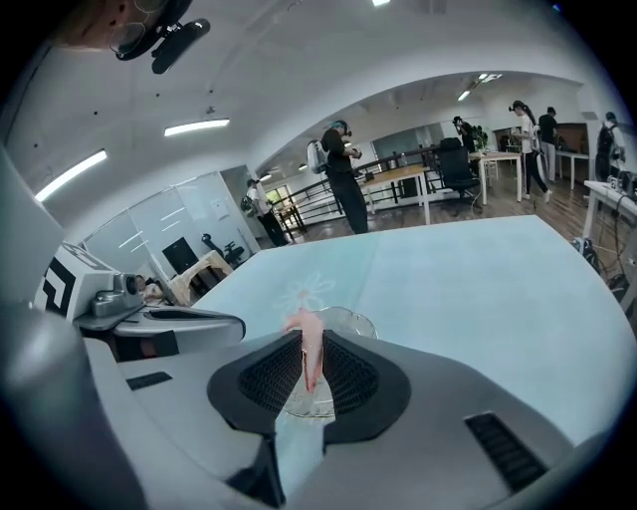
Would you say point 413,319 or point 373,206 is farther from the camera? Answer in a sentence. Point 373,206 is the more distant one.
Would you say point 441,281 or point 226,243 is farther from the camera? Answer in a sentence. Point 226,243 is the more distant one.
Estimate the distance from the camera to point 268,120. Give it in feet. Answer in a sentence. The camera is 8.6 feet from point 268,120.
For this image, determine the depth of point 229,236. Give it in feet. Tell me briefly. Estimated at 10.3 feet.
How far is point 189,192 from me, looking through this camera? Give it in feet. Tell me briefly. Roughly 8.0 feet.
